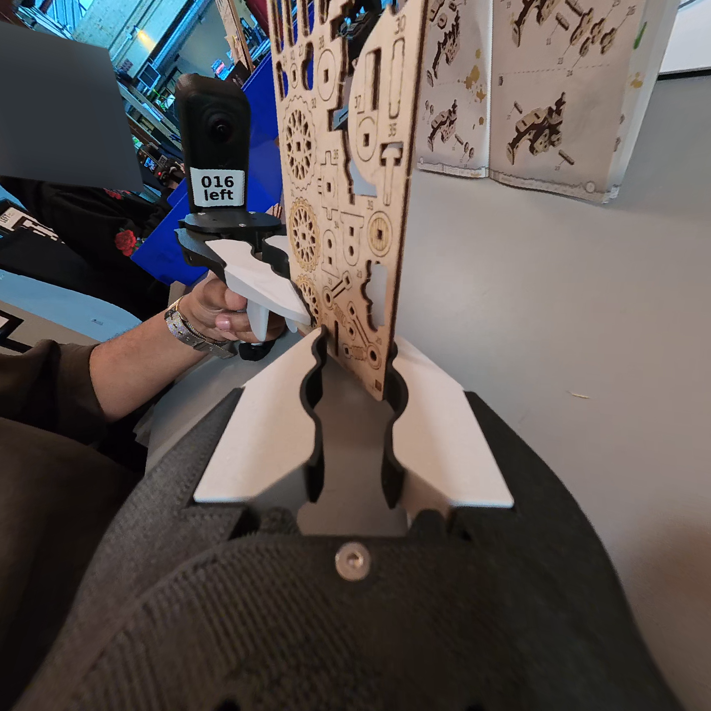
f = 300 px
Q1. Say the depth of the wooden sheet at 346,192. I need it in centimetres. A rough figure will do. Tell me briefly.
A1. From where the picture was taken, the wooden sheet at 346,192 is about 11 centimeters away.

Q2. Say the depth of pixel 232,647. I need it in centimetres. A rough figure will do. Tell me briefly.
A2. From where the picture was taken, pixel 232,647 is about 4 centimeters away.

Q3. Say the depth of pixel 654,421. I need it in centimetres. A rough figure will do. Tell me briefly.
A3. From where the picture was taken, pixel 654,421 is about 11 centimeters away.

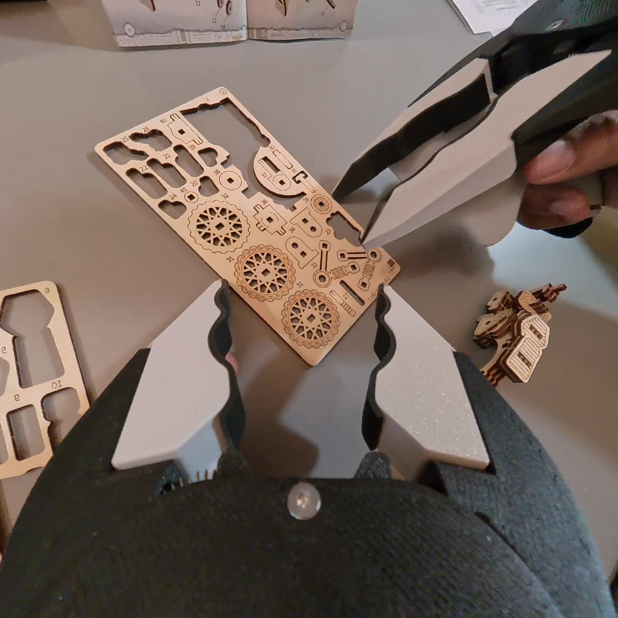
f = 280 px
Q4. Say the depth of the bench at 66,98. I need it in centimetres. A rough figure will do. Tell me briefly.
A4. From where the picture was taken, the bench at 66,98 is about 15 centimeters away.

Q5. Say the depth of pixel 298,516. I need it in centimetres. A rough figure will do. Tell me briefly.
A5. From where the picture was taken, pixel 298,516 is about 5 centimeters away.

Q6. Say the depth of pixel 131,394. I need it in centimetres. A rough figure will do. Tell me briefly.
A6. From where the picture was taken, pixel 131,394 is about 7 centimeters away.

